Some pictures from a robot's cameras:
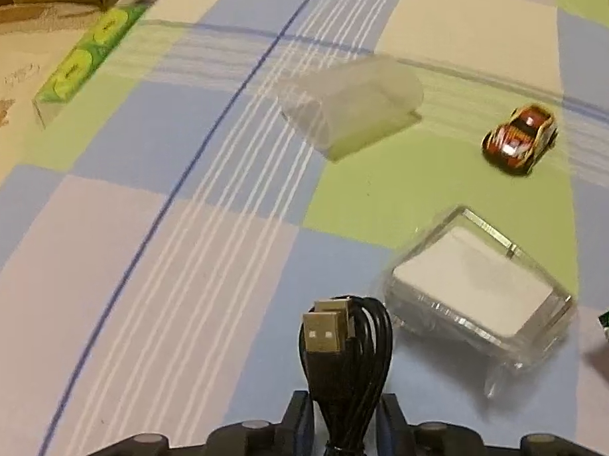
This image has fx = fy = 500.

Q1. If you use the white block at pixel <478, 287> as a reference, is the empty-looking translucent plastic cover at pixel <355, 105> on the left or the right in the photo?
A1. left

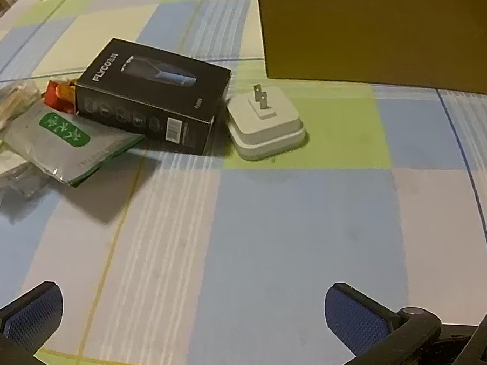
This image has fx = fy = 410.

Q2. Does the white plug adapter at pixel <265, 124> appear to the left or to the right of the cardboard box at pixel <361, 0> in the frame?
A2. left

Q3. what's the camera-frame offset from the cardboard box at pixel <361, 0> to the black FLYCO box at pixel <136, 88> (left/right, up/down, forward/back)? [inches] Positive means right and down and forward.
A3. -7.9, 3.3, 1.0

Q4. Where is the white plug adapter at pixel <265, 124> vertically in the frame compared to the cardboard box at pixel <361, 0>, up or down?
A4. down

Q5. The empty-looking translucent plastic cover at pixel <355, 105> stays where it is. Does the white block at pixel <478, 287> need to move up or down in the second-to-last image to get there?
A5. up

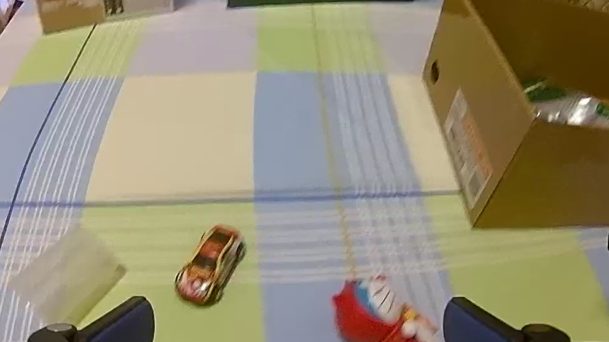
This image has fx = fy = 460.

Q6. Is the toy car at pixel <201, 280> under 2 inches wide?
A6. yes

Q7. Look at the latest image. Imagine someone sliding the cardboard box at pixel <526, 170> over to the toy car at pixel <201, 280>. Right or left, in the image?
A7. left

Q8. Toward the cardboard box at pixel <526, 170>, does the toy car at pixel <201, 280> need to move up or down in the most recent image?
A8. up

